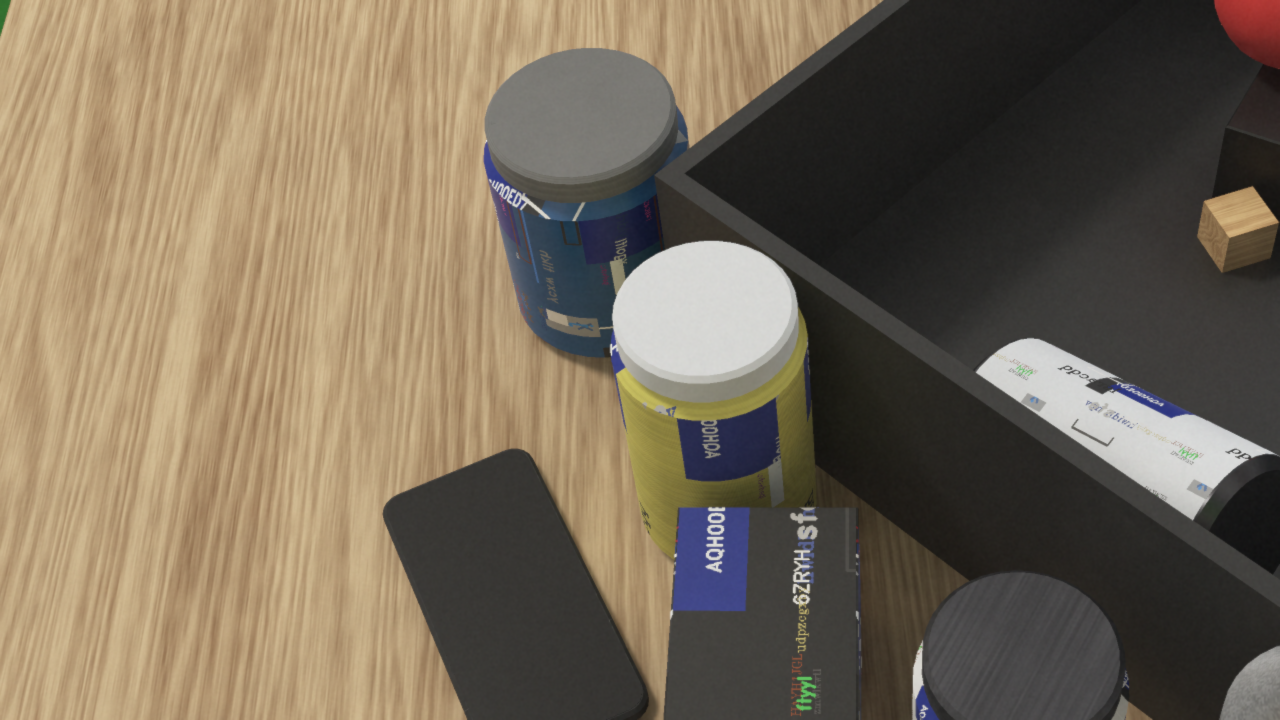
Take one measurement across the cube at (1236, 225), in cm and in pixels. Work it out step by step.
Physical size ≈ 3.3 cm
Edge pixels: (1227, 194), (1248, 264)
Size in pixels = √((1248 − 1227)² + (264 − 194)²) = 73 px
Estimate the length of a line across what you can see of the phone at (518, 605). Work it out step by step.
Physical size ≈ 6.8 cm
Edge pixels: (434, 641), (590, 576)
Size in pixels = √((590 − 434)² + (641 − 576)²) = 169 px
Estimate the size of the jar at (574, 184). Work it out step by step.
Physical size ≈ 13.1 cm
Edge pixels: (538, 335), (607, 49)
Size in pixels = √((607 − 538)² + (335 − 49)²) = 294 px
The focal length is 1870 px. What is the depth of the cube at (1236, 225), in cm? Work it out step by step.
Distance = focal length × physical size / size in pixels = 1870 × 3.3 / 73 = 84.5 cm
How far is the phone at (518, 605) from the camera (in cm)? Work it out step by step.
Distance = focal length × physical size / size in pixels = 1870 × 6.8 / 169 = 75.2 cm
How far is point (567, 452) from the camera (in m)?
0.81
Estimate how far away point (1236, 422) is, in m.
0.77
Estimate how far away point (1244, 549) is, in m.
0.67
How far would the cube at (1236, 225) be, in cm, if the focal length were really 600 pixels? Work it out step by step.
Distance = focal length × physical size / size in pixels = 600 × 3.3 / 73 = 27.1 cm
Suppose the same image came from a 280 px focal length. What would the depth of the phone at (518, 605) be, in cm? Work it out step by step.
Distance = focal length × physical size / size in pixels = 280 × 6.8 / 169 = 11.3 cm
